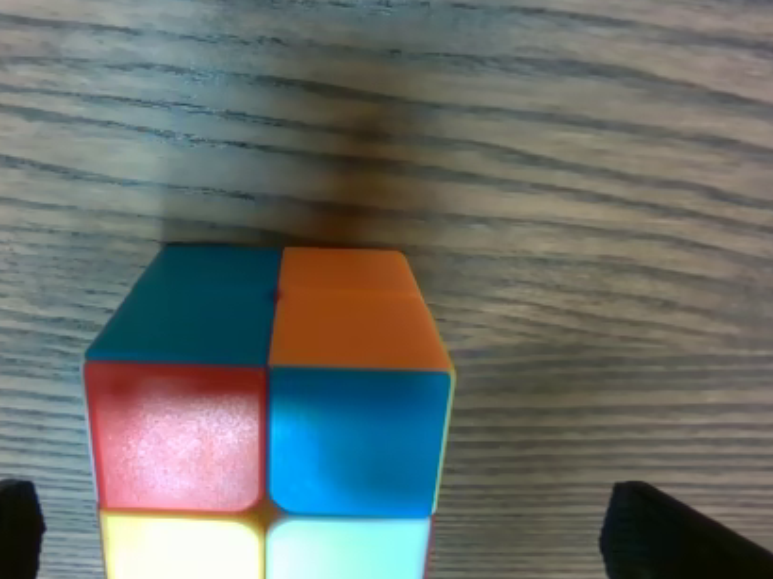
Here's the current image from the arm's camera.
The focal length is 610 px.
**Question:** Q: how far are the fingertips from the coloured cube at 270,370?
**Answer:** about 1.1 inches

